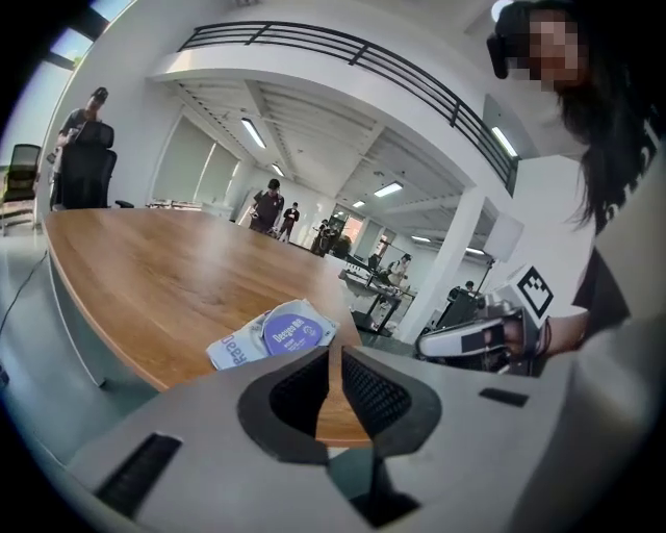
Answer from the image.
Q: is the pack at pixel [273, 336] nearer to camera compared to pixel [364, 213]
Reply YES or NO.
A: YES
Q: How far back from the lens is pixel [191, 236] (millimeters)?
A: The z-distance from the camera to pixel [191, 236] is 426 mm.
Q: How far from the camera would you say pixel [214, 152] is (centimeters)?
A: The range from the camera to pixel [214, 152] is 322 cm.
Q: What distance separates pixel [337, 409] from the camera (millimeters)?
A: Pixel [337, 409] is at a depth of 156 mm.
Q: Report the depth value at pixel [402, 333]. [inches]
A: The depth of pixel [402, 333] is 79 in.
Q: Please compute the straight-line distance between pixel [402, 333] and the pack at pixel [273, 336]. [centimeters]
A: The actual distance between pixel [402, 333] and the pack at pixel [273, 336] is close to 224 cm.
